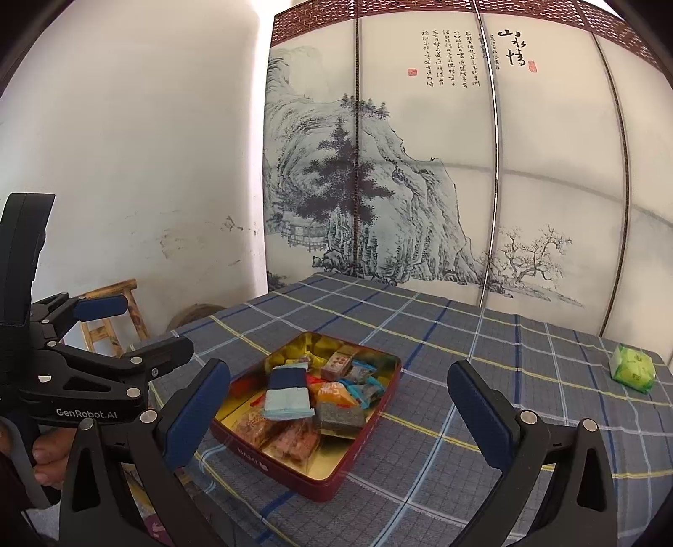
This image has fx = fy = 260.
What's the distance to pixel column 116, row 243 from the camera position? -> approx. 707 millimetres
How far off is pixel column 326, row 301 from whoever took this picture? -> approx. 705 millimetres
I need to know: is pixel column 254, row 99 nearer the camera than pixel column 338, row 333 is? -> nope
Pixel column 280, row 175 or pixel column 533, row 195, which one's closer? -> pixel column 533, row 195
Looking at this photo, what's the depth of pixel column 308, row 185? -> approx. 1013 millimetres
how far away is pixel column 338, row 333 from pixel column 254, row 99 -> approx. 1196 millimetres
